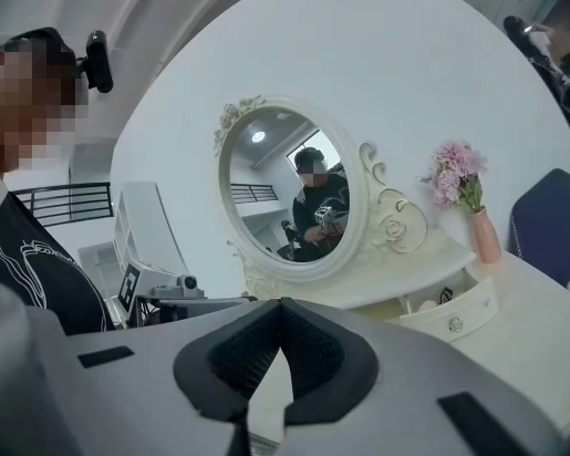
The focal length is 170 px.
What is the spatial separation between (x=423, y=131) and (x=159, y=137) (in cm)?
145.6

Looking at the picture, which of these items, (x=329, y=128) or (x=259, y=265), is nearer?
(x=329, y=128)

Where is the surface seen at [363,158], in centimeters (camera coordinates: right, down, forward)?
(20.3, -17.6, 38.9)

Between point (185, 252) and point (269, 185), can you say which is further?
point (185, 252)

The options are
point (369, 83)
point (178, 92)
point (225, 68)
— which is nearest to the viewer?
point (369, 83)

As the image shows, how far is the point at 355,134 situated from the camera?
40.1 centimetres

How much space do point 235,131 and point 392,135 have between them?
21.34 inches

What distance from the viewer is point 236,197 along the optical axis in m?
0.69

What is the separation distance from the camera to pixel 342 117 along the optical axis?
1.330 ft

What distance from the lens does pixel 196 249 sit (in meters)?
0.89

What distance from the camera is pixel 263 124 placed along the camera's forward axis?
0.56 m

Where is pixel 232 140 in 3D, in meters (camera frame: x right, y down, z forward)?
(-0.208, -0.352, 0.603)

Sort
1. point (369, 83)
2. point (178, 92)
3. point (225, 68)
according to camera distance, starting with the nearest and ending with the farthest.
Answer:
1. point (369, 83)
2. point (225, 68)
3. point (178, 92)

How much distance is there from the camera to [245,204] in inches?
26.35

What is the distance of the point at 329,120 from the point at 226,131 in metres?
0.40

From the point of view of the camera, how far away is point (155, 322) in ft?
0.45

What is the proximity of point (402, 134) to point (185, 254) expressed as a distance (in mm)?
1189

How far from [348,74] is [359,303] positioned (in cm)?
62.4

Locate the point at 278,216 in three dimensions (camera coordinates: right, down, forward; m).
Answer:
(-0.024, -0.043, 0.614)

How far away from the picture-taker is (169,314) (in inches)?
5.43

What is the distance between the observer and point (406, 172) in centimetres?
35.7

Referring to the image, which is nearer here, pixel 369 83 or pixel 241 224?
pixel 369 83

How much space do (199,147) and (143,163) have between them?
97.5 centimetres
